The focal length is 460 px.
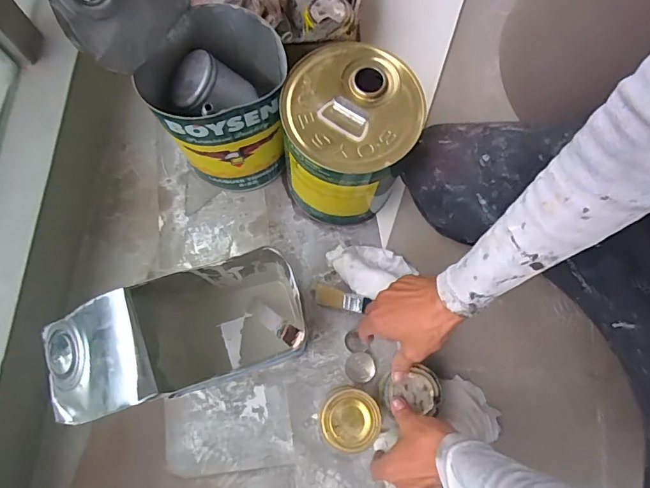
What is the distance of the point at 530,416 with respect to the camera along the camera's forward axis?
0.618 meters

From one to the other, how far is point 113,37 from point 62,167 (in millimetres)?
245

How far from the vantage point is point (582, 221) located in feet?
1.194

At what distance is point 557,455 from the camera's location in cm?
60.0

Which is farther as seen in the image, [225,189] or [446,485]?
[225,189]

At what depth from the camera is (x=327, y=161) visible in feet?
1.651

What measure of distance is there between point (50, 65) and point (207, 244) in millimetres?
316

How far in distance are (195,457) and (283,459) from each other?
11.6cm

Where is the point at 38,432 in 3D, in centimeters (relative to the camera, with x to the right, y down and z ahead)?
(-37.2, 24.5, 59.7)

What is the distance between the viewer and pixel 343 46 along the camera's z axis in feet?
1.723

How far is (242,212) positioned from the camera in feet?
2.265

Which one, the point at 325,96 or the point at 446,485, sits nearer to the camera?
the point at 446,485

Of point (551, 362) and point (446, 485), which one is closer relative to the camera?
point (446, 485)

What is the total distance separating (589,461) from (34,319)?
2.420 ft

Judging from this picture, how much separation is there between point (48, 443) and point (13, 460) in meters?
0.040

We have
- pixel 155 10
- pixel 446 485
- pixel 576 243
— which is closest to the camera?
pixel 576 243

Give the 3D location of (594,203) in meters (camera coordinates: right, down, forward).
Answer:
(0.207, -0.031, 0.352)

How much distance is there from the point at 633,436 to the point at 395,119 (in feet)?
1.667

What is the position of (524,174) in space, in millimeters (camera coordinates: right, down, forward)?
(213, -75, 490)

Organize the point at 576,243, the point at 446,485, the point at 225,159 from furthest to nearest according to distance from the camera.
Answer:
the point at 225,159 → the point at 446,485 → the point at 576,243

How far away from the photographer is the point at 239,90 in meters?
0.605

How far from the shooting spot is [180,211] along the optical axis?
27.03 inches

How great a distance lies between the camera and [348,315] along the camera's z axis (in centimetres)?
64.8
